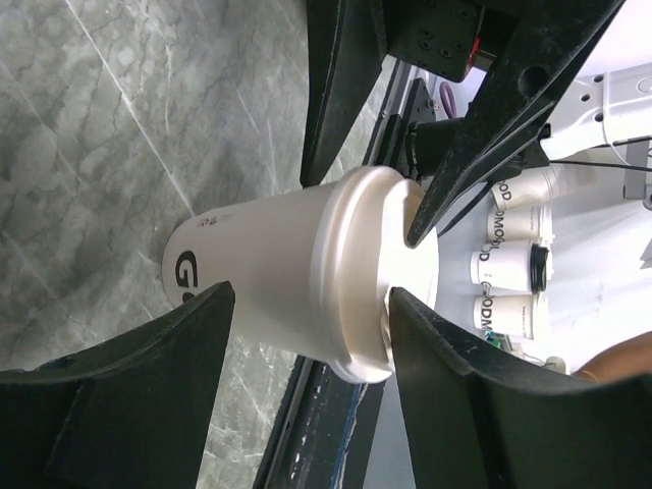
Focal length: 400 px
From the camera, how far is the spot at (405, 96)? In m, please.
Its depth is about 0.481 metres.
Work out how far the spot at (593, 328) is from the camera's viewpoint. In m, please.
Roughly 1.506 metres from the viewpoint.
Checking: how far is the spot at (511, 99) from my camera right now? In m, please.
Depth: 0.124 metres.
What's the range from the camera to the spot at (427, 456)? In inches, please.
Roughly 3.6 inches from the viewpoint.
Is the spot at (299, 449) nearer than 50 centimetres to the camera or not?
yes
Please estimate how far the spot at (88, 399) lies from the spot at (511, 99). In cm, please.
roughly 13.4 centimetres
